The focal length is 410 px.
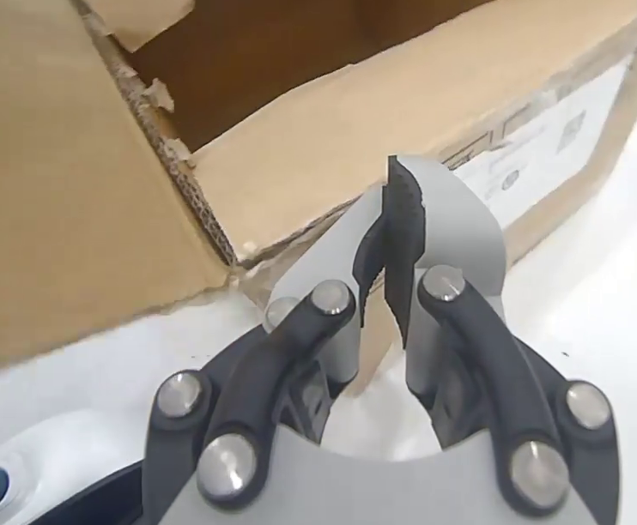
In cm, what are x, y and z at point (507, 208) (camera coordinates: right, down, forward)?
(8.8, -2.4, 18.5)

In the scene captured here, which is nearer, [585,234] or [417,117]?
[417,117]

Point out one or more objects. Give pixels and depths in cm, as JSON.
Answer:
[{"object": "side wall", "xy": [546, 93], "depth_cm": 13.3}]

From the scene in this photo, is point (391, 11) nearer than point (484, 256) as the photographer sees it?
No

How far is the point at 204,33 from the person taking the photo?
0.276 meters

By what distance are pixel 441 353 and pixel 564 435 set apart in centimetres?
2.5

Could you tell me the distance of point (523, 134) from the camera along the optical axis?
0.476 feet

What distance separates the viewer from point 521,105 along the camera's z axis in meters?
0.131

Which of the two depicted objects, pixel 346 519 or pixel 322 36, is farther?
pixel 322 36

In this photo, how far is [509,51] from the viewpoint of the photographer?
142mm

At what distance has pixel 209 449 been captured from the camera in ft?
0.221

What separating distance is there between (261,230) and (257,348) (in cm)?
5.0

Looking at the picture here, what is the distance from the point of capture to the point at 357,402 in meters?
0.252

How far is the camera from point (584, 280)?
0.246 meters

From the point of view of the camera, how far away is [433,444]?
0.234 metres

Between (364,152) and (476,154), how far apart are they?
1.67 inches

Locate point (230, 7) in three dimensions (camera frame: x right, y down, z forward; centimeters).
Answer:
(-6.4, -17.5, 27.3)
